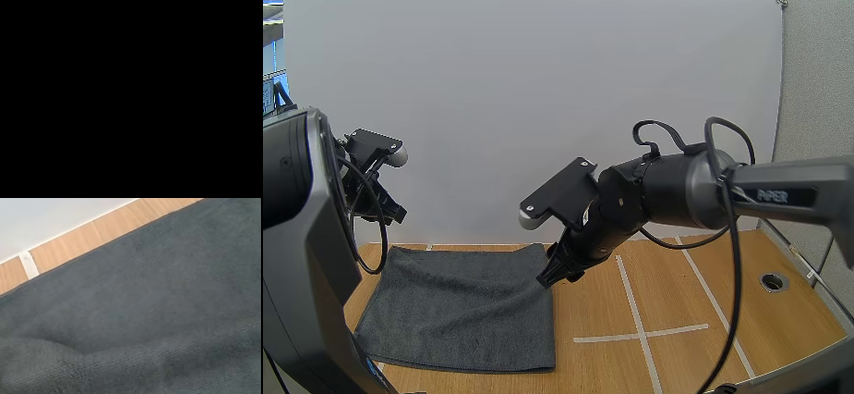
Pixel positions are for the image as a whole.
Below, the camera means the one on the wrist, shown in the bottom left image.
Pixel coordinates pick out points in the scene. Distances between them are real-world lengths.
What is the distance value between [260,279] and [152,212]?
120mm

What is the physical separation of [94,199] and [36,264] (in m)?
0.08

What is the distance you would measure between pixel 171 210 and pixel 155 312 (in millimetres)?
106

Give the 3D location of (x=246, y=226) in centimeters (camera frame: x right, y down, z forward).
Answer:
(10.2, -6.0, 35.5)

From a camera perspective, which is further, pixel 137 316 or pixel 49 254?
pixel 49 254

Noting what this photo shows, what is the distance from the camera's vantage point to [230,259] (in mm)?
344

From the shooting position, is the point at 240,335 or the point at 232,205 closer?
the point at 240,335

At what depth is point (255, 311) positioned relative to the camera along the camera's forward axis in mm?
323

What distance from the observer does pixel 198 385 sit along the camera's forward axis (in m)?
0.30

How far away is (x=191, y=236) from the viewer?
0.36 metres

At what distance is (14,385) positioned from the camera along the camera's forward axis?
29.9 centimetres

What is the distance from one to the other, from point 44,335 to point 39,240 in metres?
0.10

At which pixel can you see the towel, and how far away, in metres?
(220,339), 0.312 metres

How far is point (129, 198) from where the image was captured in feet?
1.27

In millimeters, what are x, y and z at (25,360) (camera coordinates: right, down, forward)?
(-81, 50, 299)

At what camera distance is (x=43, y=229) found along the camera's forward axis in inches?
14.67

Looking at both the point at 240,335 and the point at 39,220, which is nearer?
the point at 240,335

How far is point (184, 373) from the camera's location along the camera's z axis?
0.31 metres
